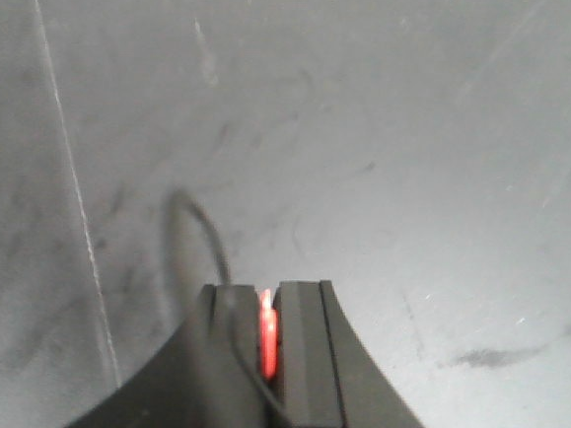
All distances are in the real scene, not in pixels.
the spot at pixel x=428, y=357 → the spot at pixel x=408, y=202 length: 7.0 cm
the spot at pixel x=35, y=369 → the spot at pixel x=395, y=327 length: 15.0 cm
the spot at pixel x=68, y=414 → the spot at pixel x=553, y=42 length: 29.7 cm
